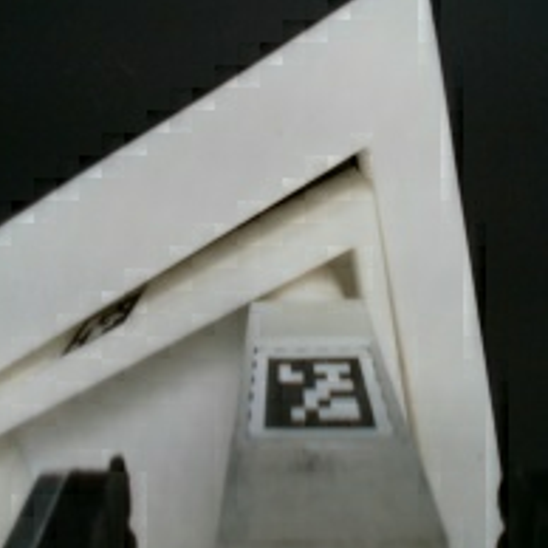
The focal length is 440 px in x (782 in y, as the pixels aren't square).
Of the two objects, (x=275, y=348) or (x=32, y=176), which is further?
(x=32, y=176)

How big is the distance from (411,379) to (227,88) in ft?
0.214

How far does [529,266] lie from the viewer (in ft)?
0.468

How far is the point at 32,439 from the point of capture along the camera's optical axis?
0.156 metres

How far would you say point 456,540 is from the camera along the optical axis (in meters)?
0.128

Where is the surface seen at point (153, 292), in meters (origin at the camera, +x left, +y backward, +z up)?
(0.032, -0.122, -0.003)

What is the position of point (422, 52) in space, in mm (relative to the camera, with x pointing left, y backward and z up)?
(-36, -108, 30)

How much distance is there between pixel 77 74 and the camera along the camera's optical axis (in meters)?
0.139

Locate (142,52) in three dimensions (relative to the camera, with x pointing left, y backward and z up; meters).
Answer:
(0.040, -0.137, 0.038)

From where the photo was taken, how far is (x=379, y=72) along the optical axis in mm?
109

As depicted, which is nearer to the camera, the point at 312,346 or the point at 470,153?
the point at 312,346

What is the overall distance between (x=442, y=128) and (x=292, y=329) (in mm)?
47

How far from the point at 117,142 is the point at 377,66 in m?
0.081

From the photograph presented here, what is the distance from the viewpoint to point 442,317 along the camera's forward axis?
0.117 meters

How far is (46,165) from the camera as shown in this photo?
14.3 centimetres

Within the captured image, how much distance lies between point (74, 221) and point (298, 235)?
2.27 inches

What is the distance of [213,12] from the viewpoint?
13.5cm

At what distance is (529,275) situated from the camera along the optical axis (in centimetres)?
14.3

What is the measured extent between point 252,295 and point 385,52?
0.158 ft

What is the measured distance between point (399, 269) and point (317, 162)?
0.088ft

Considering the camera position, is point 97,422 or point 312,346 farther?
point 97,422
